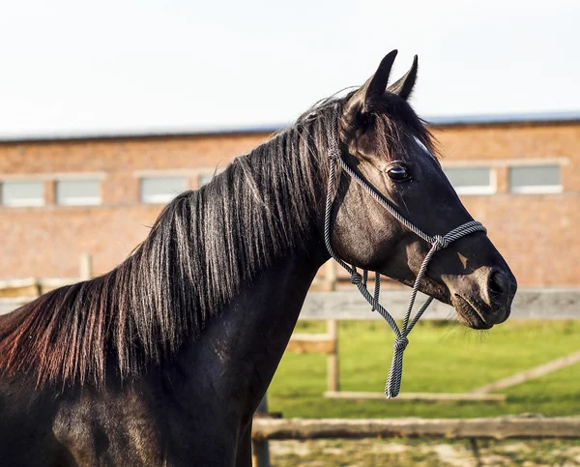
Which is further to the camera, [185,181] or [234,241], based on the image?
[185,181]

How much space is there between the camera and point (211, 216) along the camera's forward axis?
92.7 inches

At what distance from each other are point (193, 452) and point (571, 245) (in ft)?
70.9

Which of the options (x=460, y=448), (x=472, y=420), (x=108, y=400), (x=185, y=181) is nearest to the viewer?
(x=108, y=400)

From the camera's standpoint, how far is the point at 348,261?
2.37 meters

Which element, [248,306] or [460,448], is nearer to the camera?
[248,306]

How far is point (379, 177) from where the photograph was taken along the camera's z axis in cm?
232

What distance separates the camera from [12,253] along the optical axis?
23.7 meters

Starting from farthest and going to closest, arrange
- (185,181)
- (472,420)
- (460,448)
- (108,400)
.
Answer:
(185,181), (460,448), (472,420), (108,400)

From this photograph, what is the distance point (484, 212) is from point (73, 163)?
14.0m

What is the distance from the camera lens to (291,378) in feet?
36.6

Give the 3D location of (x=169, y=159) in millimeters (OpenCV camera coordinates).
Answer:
(-4110, -2542, 23203)

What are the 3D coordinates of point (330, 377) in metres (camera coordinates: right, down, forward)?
(0.52, 1.88, 8.88)

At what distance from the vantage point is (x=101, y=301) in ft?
7.64

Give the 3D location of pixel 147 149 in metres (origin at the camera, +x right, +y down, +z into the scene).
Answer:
(-4.88, -2.88, 23.25)

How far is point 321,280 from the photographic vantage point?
884 cm

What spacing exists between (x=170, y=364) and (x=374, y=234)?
0.81m

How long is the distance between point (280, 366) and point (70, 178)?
553 inches

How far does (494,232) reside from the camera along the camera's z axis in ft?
71.3

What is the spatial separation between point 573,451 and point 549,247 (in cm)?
1686

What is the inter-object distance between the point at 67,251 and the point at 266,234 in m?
22.6

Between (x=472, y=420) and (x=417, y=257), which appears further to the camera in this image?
(x=472, y=420)

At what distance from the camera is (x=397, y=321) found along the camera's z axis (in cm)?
645
